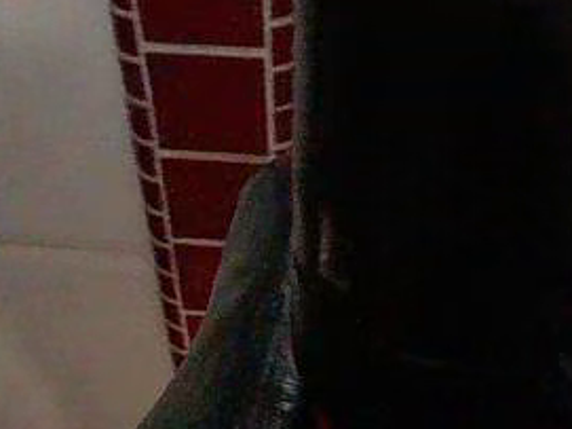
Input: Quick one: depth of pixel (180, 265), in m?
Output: About 0.404 m from the camera.
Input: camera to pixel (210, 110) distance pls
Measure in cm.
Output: Looks like 34.3 cm.
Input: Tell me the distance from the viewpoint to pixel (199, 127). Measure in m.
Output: Somewhere near 0.350 m.
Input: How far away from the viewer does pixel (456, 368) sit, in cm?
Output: Approximately 5.6 cm.
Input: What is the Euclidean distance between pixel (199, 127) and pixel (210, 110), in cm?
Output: Around 1.0 cm.
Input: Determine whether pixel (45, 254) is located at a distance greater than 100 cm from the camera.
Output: No
